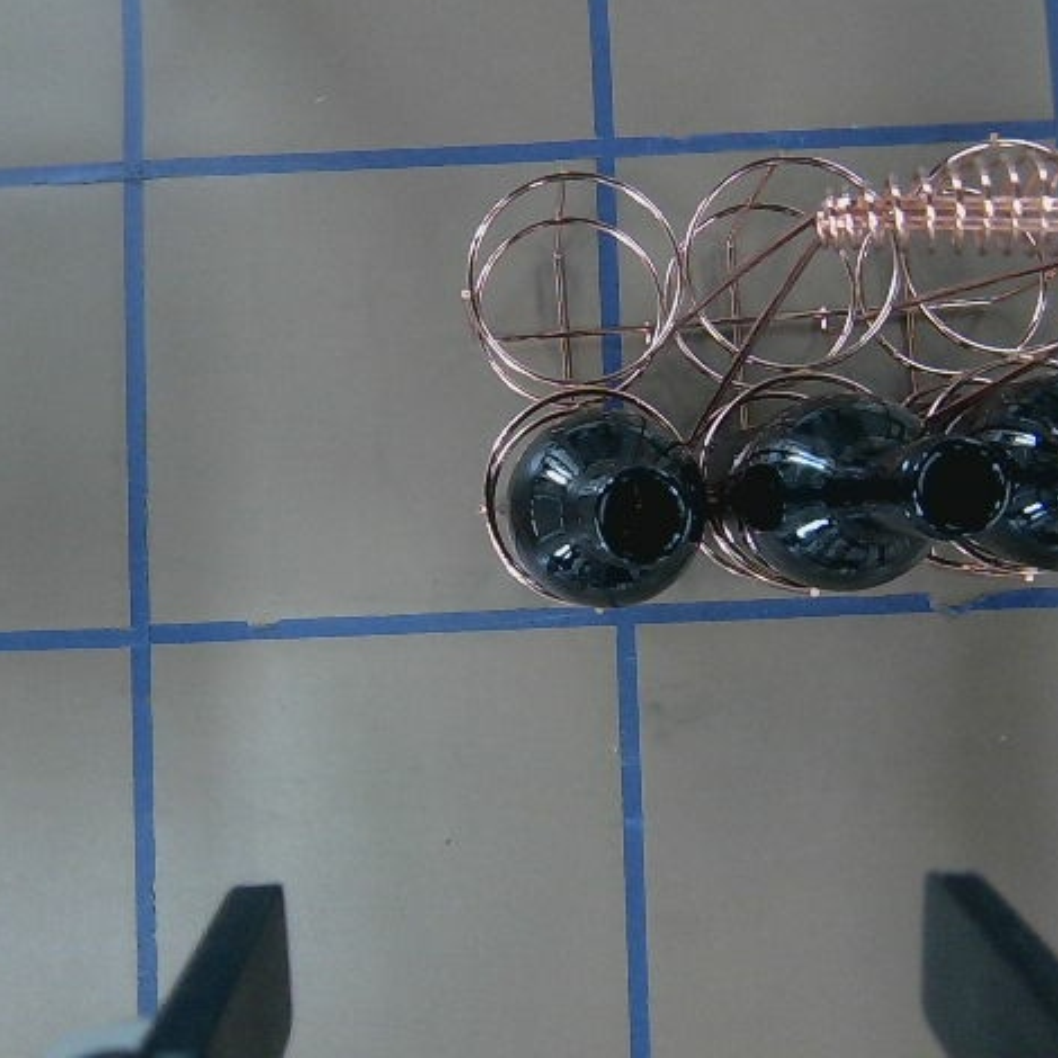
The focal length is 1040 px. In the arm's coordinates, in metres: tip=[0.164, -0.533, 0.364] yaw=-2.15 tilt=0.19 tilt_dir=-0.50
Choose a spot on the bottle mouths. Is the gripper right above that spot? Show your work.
Bottle mouths: pixel (642, 512)
Spot straight below the gripper: (559, 701)
Offset right in the image ~ 0.018 m
Offset up in the image ~ 0.070 m
Image right, in the arm's axes = (cos(yaw), sin(yaw)) = (cos(-2.15), sin(-2.15)) = (-0.547, -0.837)
Image up, in the arm's axes = (-sin(yaw), cos(yaw)) = (0.837, -0.547)
Move = offset right * image right + offset up * image up = 0.018 * (-0.547, -0.837) + 0.070 * (0.837, -0.547) = (0.049, -0.053) m
New position = tip + move = (0.164, -0.533) + (0.049, -0.053) = (0.213, -0.586) m
Length of the move = sqrt(0.049**2 + (-0.053)**2) = 0.072 m
Lined up (within 0.02 m)? 0.072 >= 0.02, so no
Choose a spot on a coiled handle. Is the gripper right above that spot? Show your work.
Coiled handle: pixel (1023, 205)
Spot straight below the gripper: (559, 701)
Offset right in the image ~ 0.086 m
Offset up in the image ~ 0.122 m
Image right, in the arm's axes = (cos(yaw), sin(yaw)) = (cos(-2.15), sin(-2.15)) = (-0.547, -0.837)
Image up, in the arm's axes = (-sin(yaw), cos(yaw)) = (0.837, -0.547)
Move = offset right * image right + offset up * image up = 0.086 * (-0.547, -0.837) + 0.122 * (0.837, -0.547) = (0.055, -0.139) m
New position = tip + move = (0.164, -0.533) + (0.055, -0.139) = (0.219, -0.672) m
Length of the move = sqrt(0.055**2 + (-0.139)**2) = 0.149 m
Lined up (within 0.02 m)? 0.149 >= 0.02, so no
